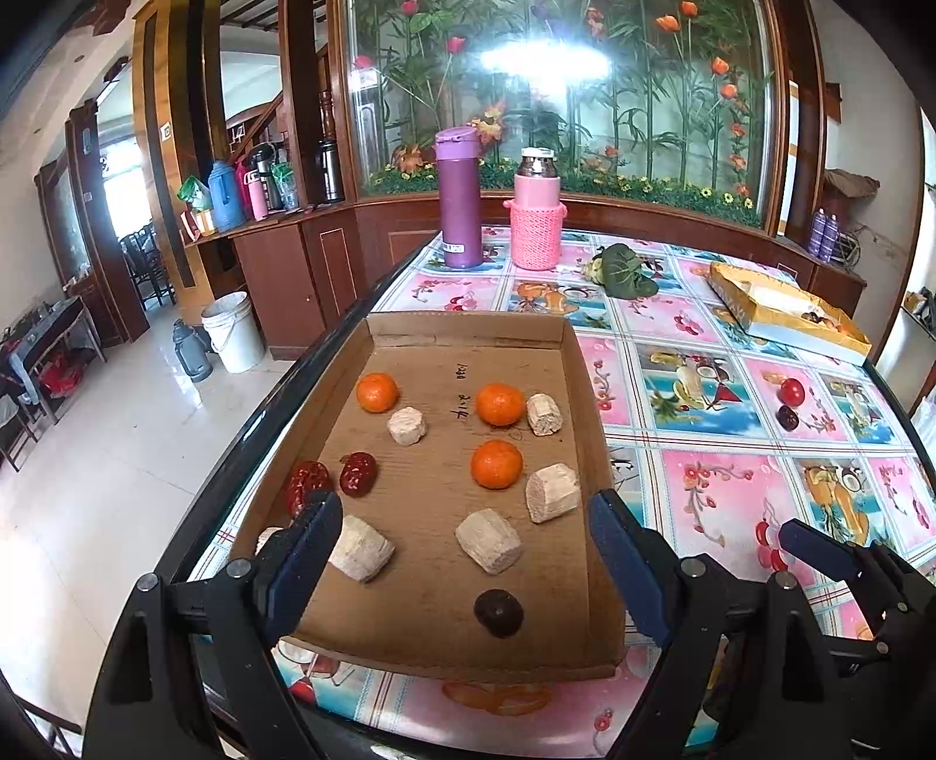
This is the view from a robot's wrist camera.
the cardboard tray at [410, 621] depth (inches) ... 6
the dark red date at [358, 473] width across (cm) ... 2
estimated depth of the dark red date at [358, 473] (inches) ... 9
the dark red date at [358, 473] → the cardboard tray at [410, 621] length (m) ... 0.10
